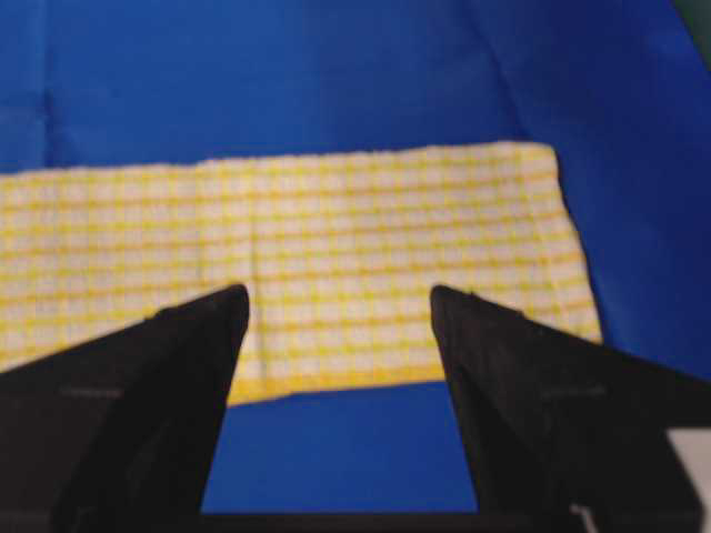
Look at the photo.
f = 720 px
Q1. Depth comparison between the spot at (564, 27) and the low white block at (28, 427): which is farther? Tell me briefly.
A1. I don't see a low white block.

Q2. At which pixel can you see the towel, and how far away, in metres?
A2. (334, 233), 0.387 m

